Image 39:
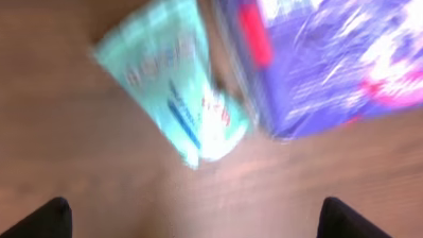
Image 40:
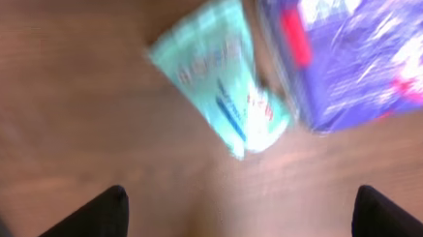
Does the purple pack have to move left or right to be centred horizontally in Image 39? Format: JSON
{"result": "left"}
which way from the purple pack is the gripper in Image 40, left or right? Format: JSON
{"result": "left"}
